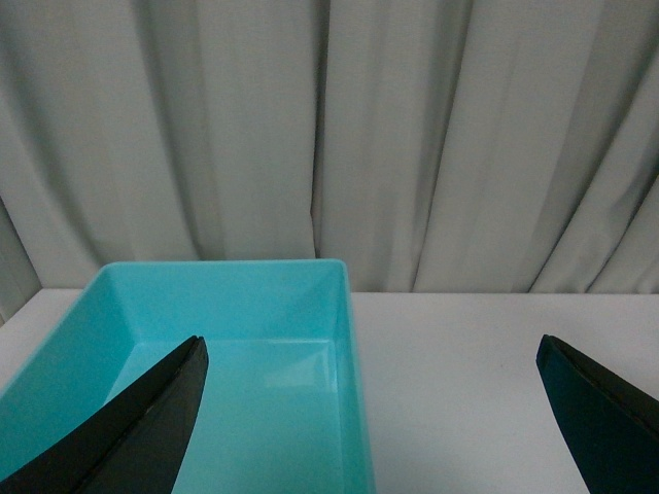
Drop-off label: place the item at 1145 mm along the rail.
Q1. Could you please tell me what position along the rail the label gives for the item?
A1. The label gives a position of 1145 mm.

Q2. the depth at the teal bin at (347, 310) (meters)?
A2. 0.335 meters

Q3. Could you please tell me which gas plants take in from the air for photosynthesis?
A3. Plants take in carbon dioxide for photosynthesis.

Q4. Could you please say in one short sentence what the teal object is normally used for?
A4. It is normally used for holding or storing things.

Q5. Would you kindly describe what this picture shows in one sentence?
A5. An empty teal bin sits on the left of a white table in front of grey curtains, with two black gripper fingers visible at the lower edges.

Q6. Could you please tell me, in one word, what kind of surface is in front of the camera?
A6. Table

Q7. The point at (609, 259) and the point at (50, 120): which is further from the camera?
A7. the point at (609, 259)

